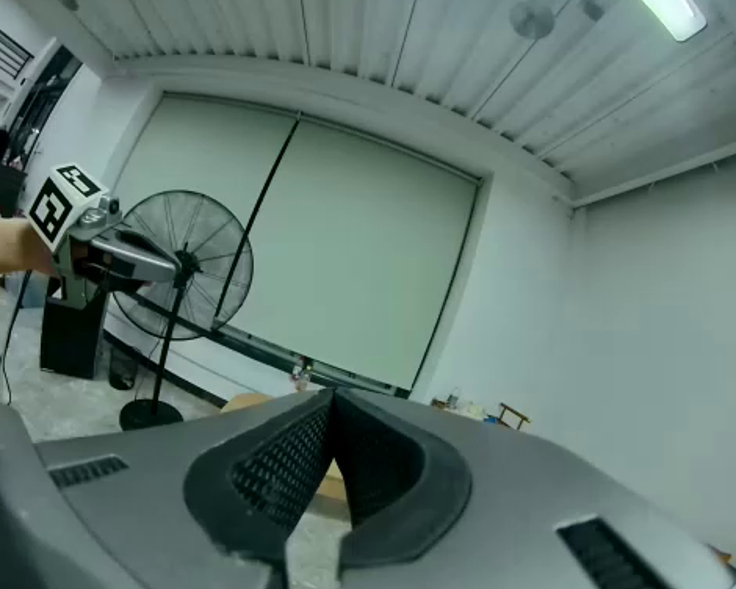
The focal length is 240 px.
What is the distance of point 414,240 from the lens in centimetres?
191.7

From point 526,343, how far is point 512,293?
0.46 meters

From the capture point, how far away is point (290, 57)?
54.25 inches

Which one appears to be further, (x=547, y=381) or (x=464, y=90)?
(x=547, y=381)

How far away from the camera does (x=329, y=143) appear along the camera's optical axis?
5.858 feet

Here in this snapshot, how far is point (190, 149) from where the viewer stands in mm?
1600

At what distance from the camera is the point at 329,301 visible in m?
1.84

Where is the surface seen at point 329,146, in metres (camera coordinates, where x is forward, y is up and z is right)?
(1.787, 1.268, -0.304)

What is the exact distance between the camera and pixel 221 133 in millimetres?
1642

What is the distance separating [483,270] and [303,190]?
1575mm

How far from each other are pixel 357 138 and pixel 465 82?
0.98 meters

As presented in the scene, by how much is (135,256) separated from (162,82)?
121.17 inches

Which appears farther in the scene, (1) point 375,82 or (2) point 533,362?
(2) point 533,362

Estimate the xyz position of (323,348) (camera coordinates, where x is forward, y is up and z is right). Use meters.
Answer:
(1.842, -0.433, -0.348)

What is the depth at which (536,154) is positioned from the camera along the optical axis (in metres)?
1.72

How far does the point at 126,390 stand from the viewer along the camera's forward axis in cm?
112.4

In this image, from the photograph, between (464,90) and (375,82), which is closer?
(464,90)

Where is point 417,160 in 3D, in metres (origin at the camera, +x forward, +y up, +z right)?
(1.902, 1.167, 0.459)

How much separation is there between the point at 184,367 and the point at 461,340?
2.16 m

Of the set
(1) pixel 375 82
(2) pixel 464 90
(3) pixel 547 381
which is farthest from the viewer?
(3) pixel 547 381

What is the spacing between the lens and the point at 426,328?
1960 millimetres

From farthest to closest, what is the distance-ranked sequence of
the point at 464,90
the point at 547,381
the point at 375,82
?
the point at 547,381, the point at 375,82, the point at 464,90

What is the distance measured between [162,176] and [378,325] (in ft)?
7.96
